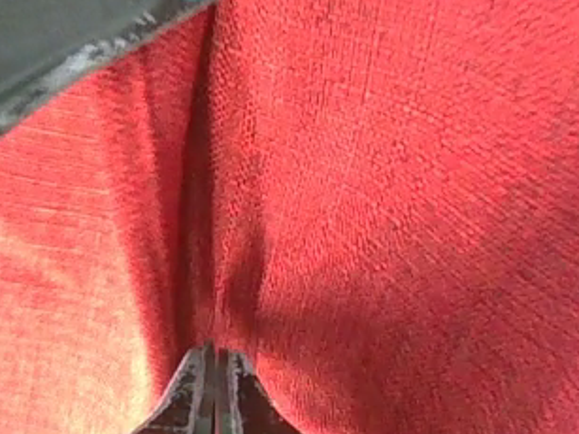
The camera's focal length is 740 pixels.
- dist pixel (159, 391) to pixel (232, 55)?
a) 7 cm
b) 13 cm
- a) 7 cm
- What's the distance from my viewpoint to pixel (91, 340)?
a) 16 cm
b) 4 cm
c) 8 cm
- a) 16 cm
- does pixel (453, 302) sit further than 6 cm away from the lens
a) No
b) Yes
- b) Yes
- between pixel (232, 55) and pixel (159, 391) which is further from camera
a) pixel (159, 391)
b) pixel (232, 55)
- a) pixel (159, 391)
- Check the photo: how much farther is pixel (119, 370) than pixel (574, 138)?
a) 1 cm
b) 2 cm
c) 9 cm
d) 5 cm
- d) 5 cm
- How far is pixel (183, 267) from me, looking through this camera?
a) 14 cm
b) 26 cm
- a) 14 cm
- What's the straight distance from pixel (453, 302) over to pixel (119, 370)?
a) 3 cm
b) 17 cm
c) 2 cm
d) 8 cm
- d) 8 cm
